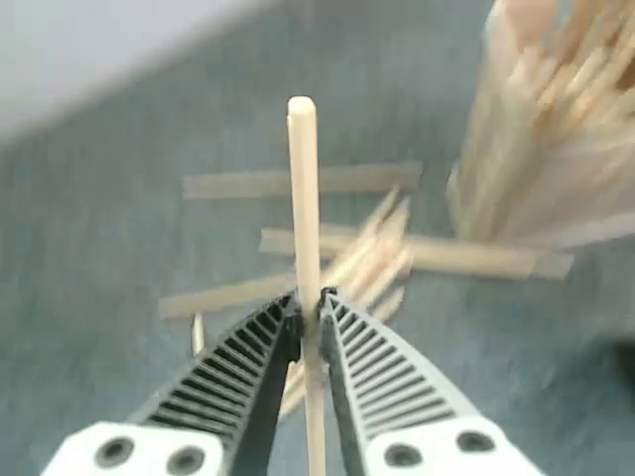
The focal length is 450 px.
What is the distance between the camera and the spot at column 87, row 73?
I'd estimate 0.394 meters.

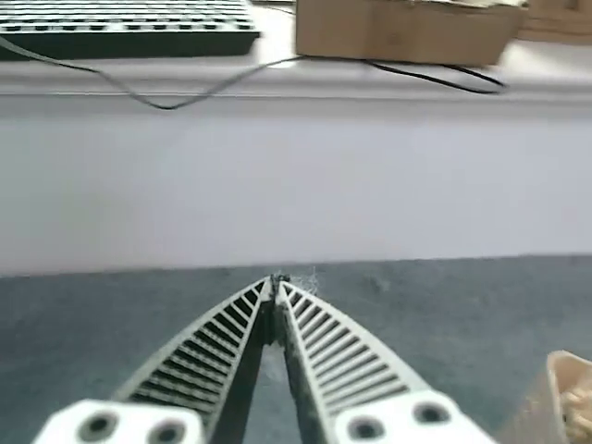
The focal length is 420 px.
What is the distance between the camera and the spot at column 317, row 129?
I'd estimate 0.419 meters.

